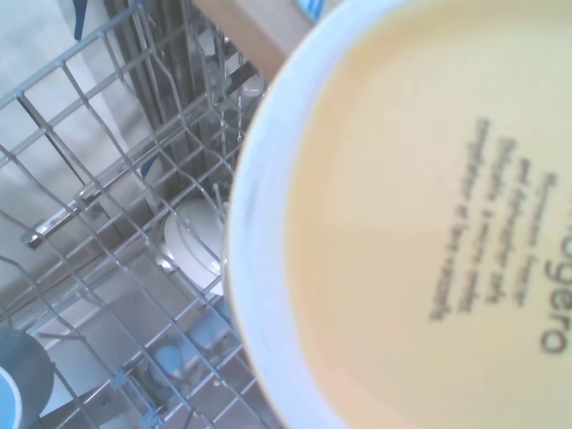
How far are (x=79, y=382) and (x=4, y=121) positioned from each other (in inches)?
15.39

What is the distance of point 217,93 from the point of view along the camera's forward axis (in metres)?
0.545

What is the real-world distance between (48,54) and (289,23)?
0.304m

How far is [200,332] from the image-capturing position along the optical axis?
18.43 inches

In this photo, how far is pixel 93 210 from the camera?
1.786 feet

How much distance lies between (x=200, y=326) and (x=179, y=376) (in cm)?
4.5

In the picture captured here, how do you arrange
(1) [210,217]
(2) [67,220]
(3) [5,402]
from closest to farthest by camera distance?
(3) [5,402]
(2) [67,220]
(1) [210,217]

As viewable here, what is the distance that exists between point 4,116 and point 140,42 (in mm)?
146

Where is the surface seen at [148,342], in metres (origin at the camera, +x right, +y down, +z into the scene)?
(-0.126, 0.109, 0.468)

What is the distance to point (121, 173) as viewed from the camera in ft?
1.681

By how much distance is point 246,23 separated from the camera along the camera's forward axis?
226mm

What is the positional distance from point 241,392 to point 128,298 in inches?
14.87

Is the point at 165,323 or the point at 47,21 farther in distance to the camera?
the point at 165,323

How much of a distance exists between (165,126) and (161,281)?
1.200 feet

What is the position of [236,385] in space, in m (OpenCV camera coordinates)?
(-0.051, 0.148, 0.474)

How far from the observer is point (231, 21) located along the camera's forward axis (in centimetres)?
23.1

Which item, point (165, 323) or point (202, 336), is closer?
point (202, 336)

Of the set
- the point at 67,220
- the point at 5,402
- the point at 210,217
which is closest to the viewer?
the point at 5,402

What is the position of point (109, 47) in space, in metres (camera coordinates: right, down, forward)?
(-0.138, -0.127, 0.404)

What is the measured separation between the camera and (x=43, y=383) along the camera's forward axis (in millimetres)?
424

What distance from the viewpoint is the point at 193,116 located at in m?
0.525

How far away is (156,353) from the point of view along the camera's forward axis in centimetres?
46.3
